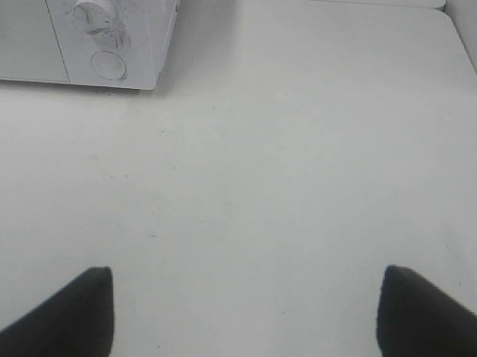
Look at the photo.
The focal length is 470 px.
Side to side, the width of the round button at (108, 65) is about 3.4 cm.
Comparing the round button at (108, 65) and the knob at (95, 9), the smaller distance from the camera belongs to the knob.
